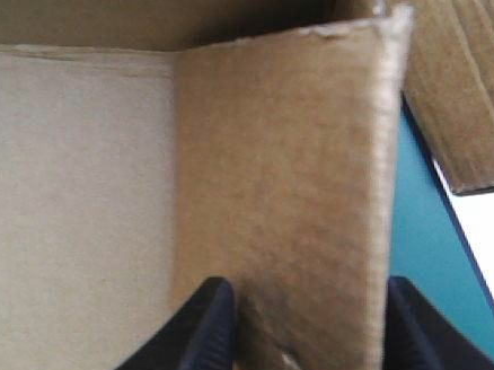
Q1. The box at pixel [93, 197] — how far ahead of the fingertips along the approach axis?
A1. 6.3 centimetres

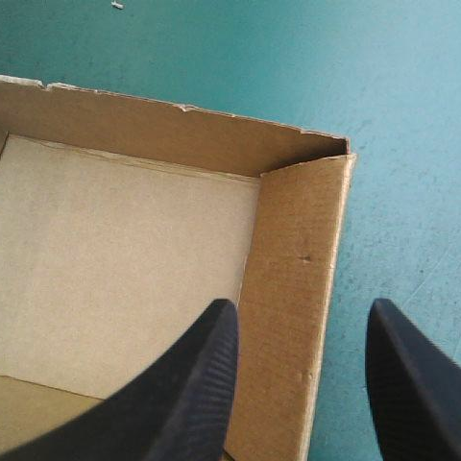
Q2. The box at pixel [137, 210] — how far ahead of the fingertips along the approach axis?
A2. 21.2 centimetres

